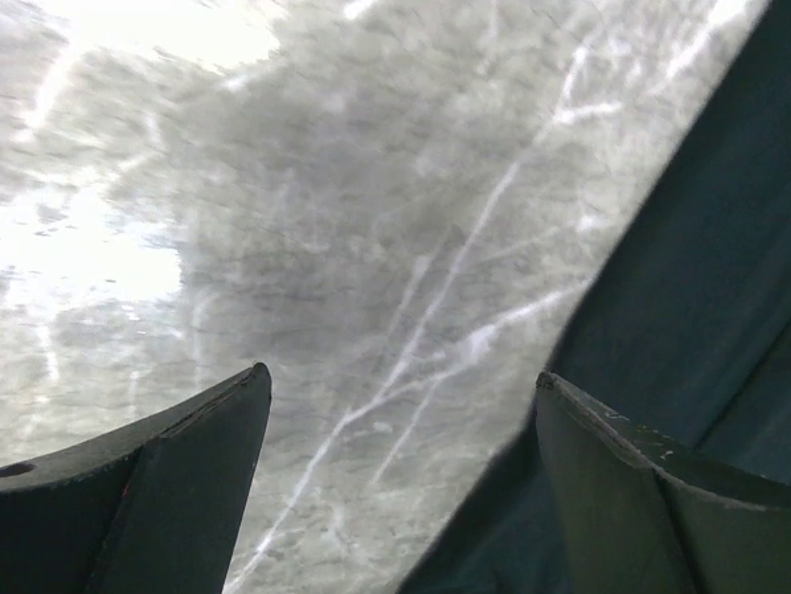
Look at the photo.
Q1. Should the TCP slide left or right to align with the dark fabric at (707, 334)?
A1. right

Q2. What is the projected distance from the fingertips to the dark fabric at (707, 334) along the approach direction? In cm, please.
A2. approximately 7 cm

